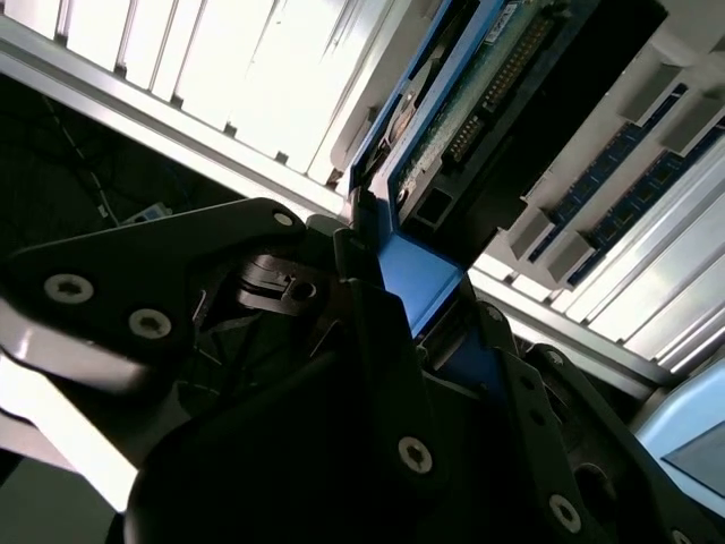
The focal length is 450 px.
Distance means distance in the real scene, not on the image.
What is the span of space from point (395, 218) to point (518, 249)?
217 millimetres

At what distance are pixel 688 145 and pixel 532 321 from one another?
0.558ft

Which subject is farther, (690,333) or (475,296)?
(690,333)

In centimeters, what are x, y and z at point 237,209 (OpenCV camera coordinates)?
(-2.9, -1.4, 10.5)

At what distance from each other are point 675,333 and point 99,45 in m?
0.490

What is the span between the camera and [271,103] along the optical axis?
30.1 cm

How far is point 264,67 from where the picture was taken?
0.950ft

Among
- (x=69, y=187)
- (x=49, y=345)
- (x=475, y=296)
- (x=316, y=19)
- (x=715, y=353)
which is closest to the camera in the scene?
(x=49, y=345)

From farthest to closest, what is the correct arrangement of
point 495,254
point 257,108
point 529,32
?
point 495,254
point 257,108
point 529,32

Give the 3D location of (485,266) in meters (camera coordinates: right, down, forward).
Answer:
(0.098, -0.002, 0.353)

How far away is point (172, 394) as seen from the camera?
0.228 ft

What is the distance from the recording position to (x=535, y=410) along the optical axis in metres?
0.088

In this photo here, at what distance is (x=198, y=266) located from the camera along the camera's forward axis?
0.278ft

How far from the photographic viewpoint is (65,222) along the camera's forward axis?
125.7 cm

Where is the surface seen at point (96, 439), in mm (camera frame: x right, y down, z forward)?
(-36, 23, 61)

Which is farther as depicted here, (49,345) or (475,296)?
(475,296)

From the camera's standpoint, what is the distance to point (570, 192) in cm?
30.8

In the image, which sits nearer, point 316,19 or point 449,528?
point 449,528

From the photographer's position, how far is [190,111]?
12.03 inches

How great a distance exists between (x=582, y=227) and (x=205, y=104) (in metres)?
0.280

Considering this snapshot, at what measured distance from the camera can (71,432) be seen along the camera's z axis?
6.4 centimetres

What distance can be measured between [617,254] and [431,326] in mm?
274

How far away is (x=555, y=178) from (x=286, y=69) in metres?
0.196
